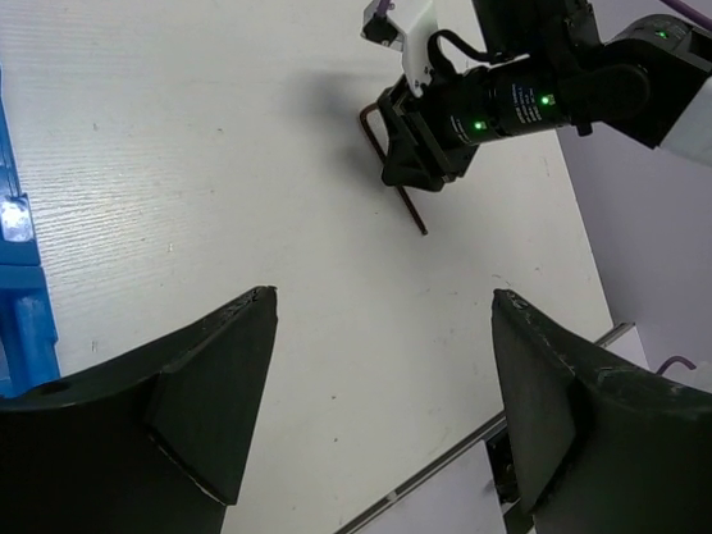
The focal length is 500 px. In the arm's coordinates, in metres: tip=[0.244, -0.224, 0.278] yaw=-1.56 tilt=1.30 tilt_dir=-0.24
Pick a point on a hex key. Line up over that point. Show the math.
Hex key: at (412, 210)
Going straight down, the gripper lands at: (134, 358)
Gap right in the image ≈ 0.242 m
Gap up in the image ≈ 0.167 m
Image right, in the arm's axes = (cos(yaw), sin(yaw)) = (cos(-1.56), sin(-1.56)) = (0.011, -1.000)
Image up, in the arm's axes = (-sin(yaw), cos(yaw)) = (1.000, 0.011)
Move = gap right × image right + gap up × image up = 0.242 × (0.011, -1.000) + 0.167 × (1.000, 0.011) = (0.170, -0.240) m
Goal = tip + move = (0.244, -0.224) + (0.170, -0.240) = (0.414, -0.464) m
Length of the move = √(0.170² + (-0.240)²) = 0.294 m
Lined up before moving (within 0.02 m)? 0.294 ≥ 0.02, so no
